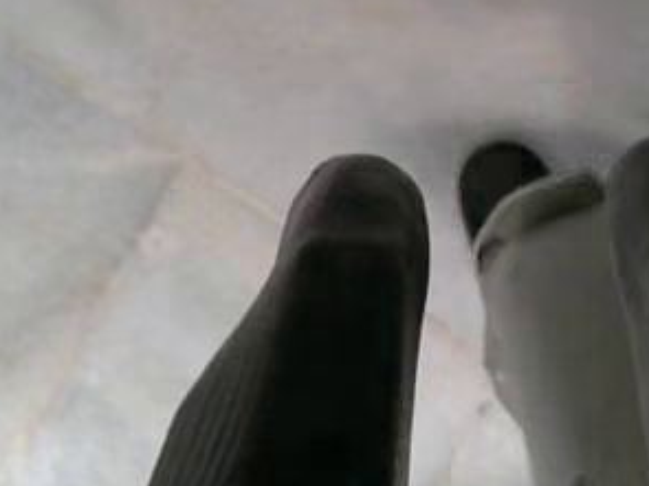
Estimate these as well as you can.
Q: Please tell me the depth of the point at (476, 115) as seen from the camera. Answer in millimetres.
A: 611
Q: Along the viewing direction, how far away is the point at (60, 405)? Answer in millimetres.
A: 687
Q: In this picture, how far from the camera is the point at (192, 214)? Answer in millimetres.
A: 648
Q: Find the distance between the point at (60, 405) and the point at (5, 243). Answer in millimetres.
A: 124
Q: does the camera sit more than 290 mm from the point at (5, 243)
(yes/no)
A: Yes.
